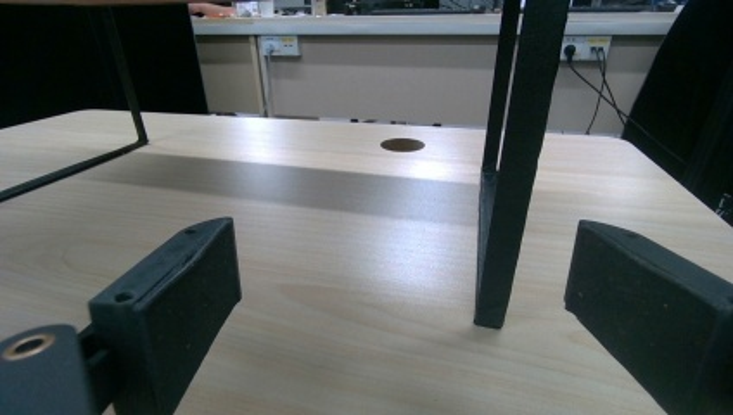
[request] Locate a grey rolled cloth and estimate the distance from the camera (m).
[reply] I can't tell, because I don't see any grey rolled cloth.
[request] Point to a black shelf leg, then give the depth in m.
[reply] (509,173), 0.08 meters
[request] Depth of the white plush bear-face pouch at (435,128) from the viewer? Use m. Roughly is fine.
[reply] I'd need a view that shows the white plush bear-face pouch, and this one doesn't.
[request] Could you estimate how far pixel (277,45) is from the camera? Use m. Roughly is fine.
[reply] 1.00 meters
[request] Find the real distance, not the image one, between pixel (25,199) and pixel (618,172). Use m. Roughly is fine.
[reply] 0.29 meters
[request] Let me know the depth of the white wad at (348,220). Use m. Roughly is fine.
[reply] I can't spot any white wad.
